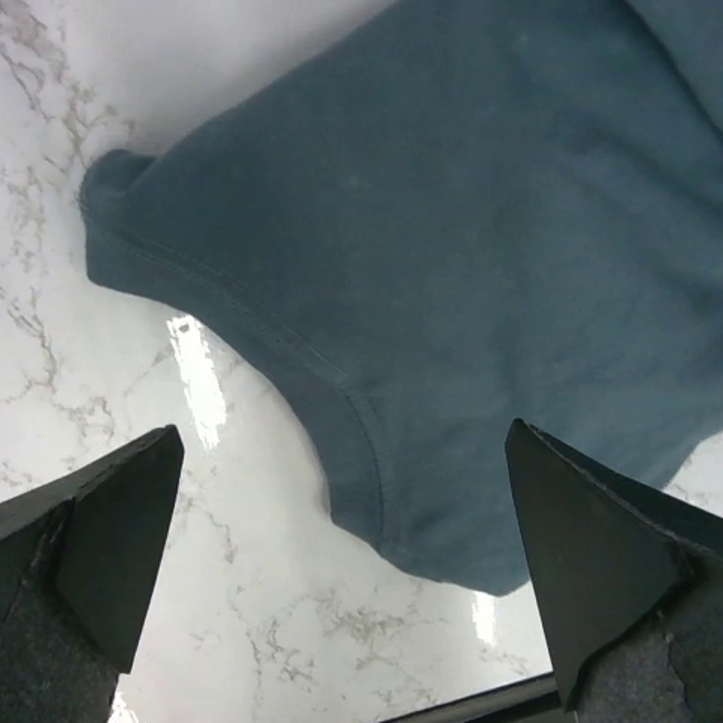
fingertip-to-fabric at pixel (493, 214) lateral offset = right: 54 mm
sensor-to-fabric at pixel (493, 214) distance = 210 mm
